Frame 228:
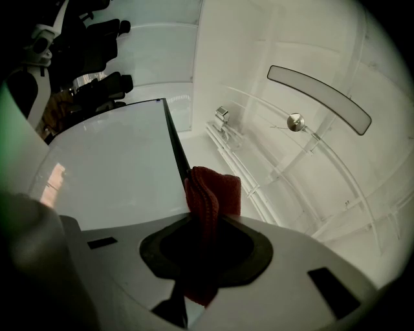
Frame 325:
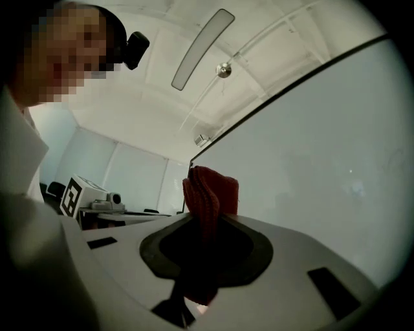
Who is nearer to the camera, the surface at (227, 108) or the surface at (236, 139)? surface at (236, 139)
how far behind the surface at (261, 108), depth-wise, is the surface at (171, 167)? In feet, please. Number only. 7
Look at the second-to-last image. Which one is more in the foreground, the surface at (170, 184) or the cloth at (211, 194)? cloth at (211, 194)
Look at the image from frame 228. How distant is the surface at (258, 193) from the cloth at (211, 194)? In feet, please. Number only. 5
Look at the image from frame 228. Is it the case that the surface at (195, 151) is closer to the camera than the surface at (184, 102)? no
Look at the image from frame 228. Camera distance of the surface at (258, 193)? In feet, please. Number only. 5
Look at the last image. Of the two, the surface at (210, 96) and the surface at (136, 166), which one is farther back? surface at (210, 96)
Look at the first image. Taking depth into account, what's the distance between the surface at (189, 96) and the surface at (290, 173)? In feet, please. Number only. 9
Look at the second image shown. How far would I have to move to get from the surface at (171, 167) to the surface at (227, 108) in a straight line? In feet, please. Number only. 7
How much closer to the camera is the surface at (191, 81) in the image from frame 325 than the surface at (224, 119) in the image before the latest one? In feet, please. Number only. 2
